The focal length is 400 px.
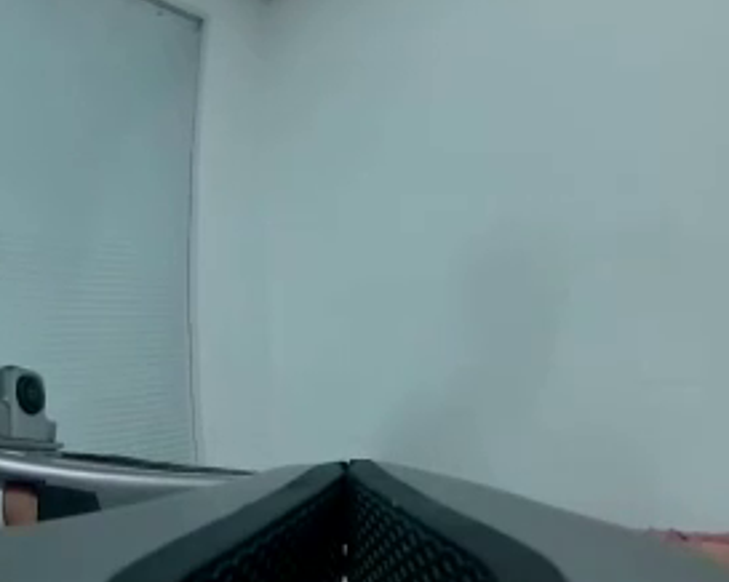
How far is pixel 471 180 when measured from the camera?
98.4cm

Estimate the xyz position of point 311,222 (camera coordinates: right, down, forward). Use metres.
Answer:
(-0.184, -0.234, 1.357)

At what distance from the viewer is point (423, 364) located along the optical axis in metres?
1.06

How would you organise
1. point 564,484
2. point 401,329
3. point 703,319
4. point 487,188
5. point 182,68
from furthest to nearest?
point 182,68, point 401,329, point 487,188, point 564,484, point 703,319

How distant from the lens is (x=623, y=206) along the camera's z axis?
0.76 metres

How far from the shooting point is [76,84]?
3.367 feet

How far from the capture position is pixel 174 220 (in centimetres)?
129.0

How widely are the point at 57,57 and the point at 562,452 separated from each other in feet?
5.93

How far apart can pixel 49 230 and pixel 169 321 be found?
47.6cm

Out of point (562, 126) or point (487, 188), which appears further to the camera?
point (487, 188)

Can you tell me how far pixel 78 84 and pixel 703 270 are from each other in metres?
1.74

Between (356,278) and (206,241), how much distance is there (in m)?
0.58

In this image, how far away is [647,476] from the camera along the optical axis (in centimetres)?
70.0

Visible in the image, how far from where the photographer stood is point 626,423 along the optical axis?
739mm

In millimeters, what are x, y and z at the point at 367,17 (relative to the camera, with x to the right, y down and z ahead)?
(15, -943, 1217)

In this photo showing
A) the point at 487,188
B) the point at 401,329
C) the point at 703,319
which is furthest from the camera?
the point at 401,329

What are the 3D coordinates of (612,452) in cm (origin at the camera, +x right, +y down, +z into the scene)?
(52.5, 34.5, 75.2)

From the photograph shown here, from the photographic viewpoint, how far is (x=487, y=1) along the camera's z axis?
938mm

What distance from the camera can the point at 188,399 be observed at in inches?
50.70

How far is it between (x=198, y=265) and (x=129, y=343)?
1.162 ft

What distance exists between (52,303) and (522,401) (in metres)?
1.28

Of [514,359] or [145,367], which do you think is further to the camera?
[145,367]

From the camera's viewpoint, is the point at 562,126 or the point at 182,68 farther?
the point at 182,68
